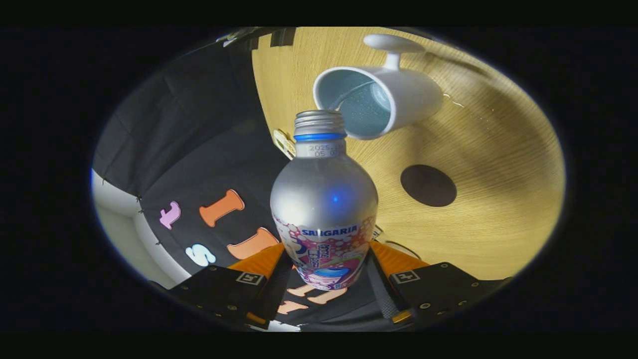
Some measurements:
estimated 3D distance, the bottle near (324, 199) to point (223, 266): 0.739 meters
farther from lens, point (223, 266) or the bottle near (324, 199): point (223, 266)
